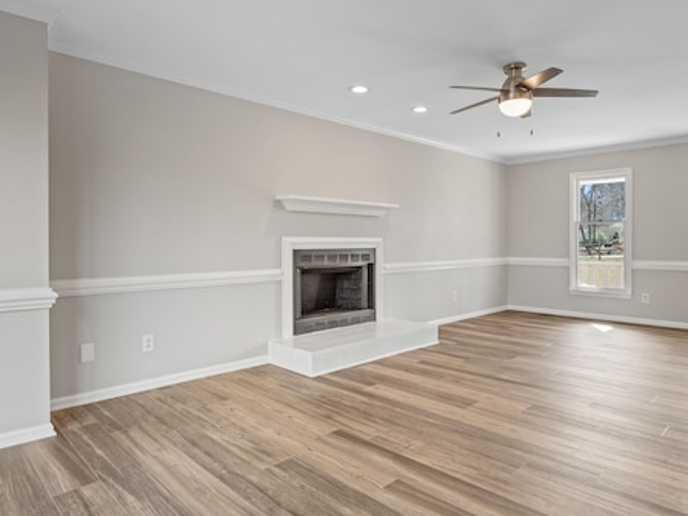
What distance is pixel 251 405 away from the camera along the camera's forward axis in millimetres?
3360

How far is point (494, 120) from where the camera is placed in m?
5.07

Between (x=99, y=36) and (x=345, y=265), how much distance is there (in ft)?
9.92

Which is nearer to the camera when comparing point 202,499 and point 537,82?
point 202,499

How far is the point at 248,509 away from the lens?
84.0 inches

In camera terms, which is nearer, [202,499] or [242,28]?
[202,499]

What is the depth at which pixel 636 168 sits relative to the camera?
20.4ft

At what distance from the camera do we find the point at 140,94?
144 inches

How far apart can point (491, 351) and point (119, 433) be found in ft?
11.1

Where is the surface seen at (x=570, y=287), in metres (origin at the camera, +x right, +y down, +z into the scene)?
(3.37, 0.43, 6.91)

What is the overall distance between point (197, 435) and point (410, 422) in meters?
1.28

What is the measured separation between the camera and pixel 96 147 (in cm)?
345

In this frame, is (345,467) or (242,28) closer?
(345,467)

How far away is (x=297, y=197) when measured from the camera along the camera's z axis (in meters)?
4.43

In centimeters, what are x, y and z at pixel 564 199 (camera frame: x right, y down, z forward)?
(332, -89, 693)

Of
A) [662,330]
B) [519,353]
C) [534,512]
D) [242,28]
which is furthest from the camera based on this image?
[662,330]

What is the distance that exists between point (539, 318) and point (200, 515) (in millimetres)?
5858

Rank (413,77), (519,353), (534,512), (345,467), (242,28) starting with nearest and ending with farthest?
(534,512), (345,467), (242,28), (413,77), (519,353)

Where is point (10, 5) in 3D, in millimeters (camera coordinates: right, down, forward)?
(-1888, -1436, 2723)

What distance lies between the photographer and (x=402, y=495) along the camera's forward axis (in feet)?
7.22

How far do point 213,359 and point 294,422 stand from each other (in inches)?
52.8

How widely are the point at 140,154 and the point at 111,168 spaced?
0.24 m

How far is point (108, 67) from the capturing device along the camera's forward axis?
349 centimetres
